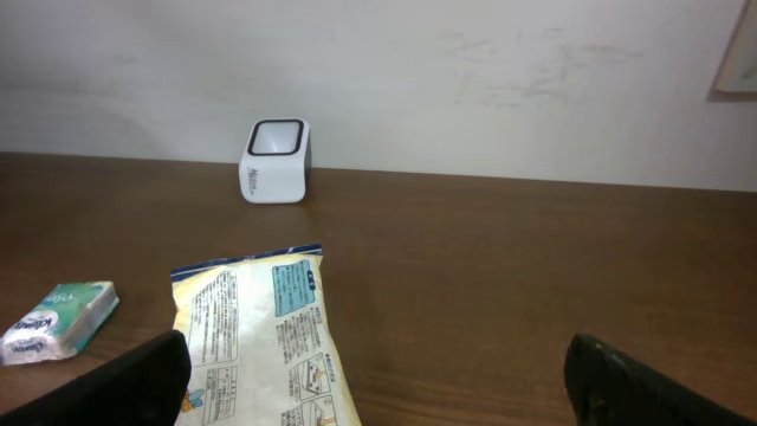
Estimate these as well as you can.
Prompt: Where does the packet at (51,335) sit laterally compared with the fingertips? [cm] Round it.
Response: The horizontal offset in the image from the tool tip to the packet at (51,335) is 24 centimetres left.

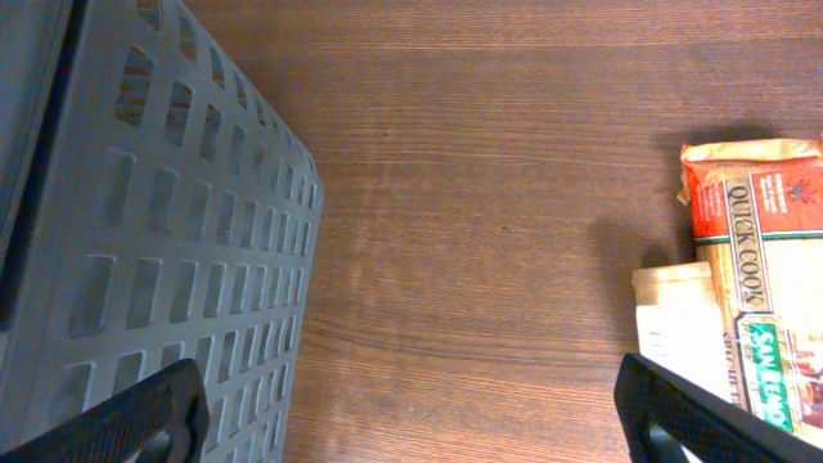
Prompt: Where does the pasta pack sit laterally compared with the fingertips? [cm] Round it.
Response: The horizontal offset in the image from the tool tip to the pasta pack is 24 centimetres right.

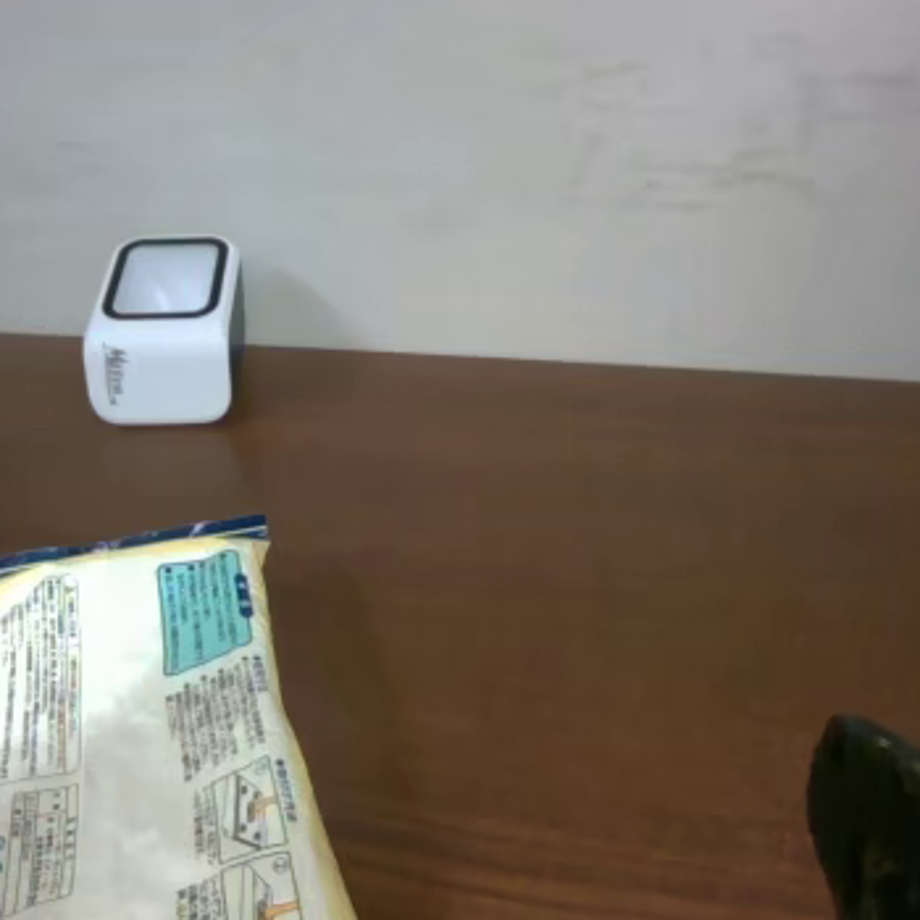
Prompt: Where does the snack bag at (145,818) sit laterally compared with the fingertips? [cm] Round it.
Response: The horizontal offset in the image from the tool tip to the snack bag at (145,818) is 7 centimetres left.

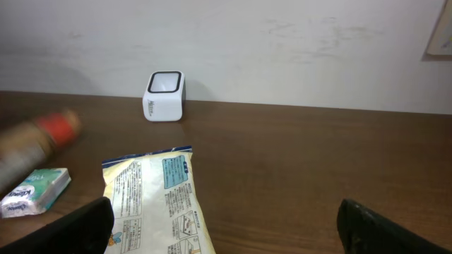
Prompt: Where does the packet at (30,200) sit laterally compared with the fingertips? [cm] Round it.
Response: The horizontal offset in the image from the tool tip to the packet at (30,200) is 24 centimetres left.

